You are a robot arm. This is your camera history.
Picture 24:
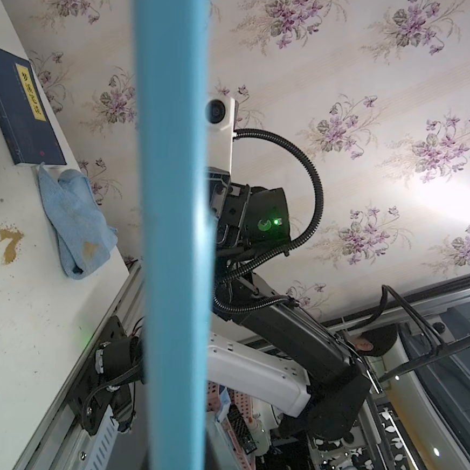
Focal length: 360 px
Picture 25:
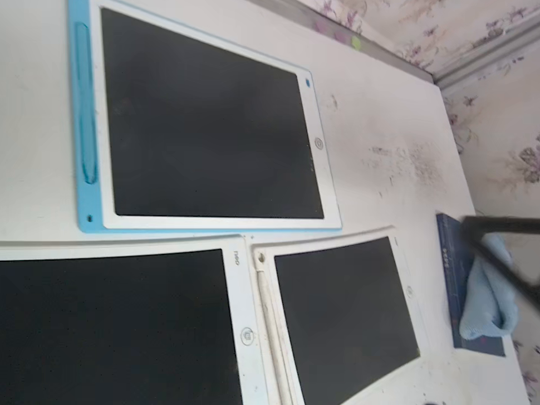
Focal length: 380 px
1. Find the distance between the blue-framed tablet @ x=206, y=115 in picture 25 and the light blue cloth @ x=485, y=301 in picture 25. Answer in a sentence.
The vector from the blue-framed tablet @ x=206, y=115 in picture 25 to the light blue cloth @ x=485, y=301 in picture 25 has a length of 45 centimeters.
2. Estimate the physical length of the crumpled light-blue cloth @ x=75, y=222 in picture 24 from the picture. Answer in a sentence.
A ruler laid along the crumpled light-blue cloth @ x=75, y=222 in picture 24 would read about 17 centimeters.
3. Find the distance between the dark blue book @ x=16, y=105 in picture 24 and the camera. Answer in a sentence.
Along the camera's viewing axis, the dark blue book @ x=16, y=105 in picture 24 is 58 centimeters out.
